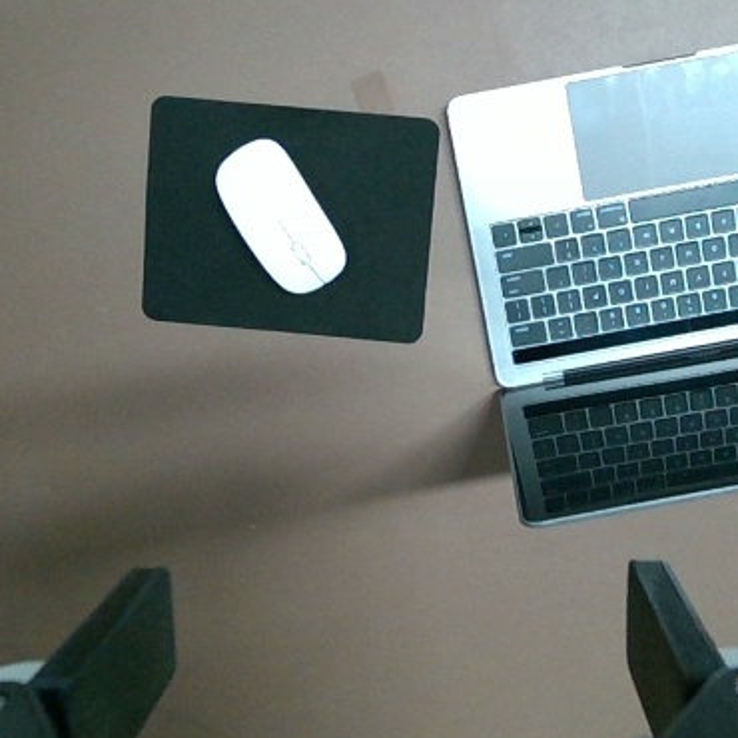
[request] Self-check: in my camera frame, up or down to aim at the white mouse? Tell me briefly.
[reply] Camera frame says up.
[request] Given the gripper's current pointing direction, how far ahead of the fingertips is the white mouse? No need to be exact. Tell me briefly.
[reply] 38cm more.
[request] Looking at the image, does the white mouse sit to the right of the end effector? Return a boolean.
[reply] False
